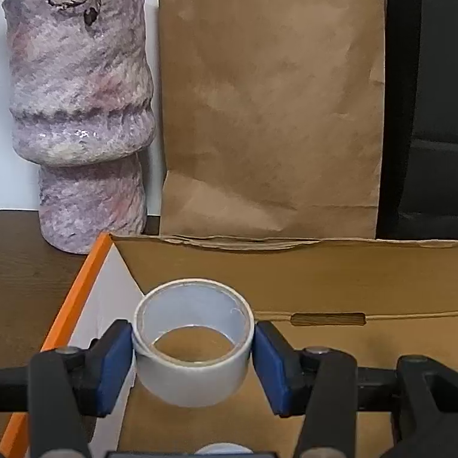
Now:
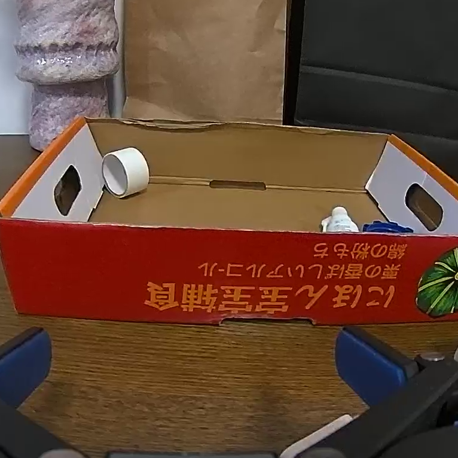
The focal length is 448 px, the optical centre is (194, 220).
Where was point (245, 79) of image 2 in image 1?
[330, 152]
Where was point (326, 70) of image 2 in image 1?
[442, 144]
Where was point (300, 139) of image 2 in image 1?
[413, 256]
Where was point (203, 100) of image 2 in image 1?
[272, 181]
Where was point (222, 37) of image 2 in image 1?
[297, 93]
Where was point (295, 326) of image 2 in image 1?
out of view
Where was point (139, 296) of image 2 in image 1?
out of view
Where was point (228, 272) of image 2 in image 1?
out of view
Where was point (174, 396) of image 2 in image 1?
out of view
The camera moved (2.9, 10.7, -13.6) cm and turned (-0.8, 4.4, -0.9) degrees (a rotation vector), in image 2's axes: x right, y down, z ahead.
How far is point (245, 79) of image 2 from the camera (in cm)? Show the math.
In image 1: (330, 152)
Lens distortion: too large to triangulate
Depth by eye ≈ 52.0 cm
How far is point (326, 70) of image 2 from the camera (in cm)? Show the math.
In image 1: (442, 144)
Lens distortion: too large to triangulate
Depth by eye ≈ 47.4 cm
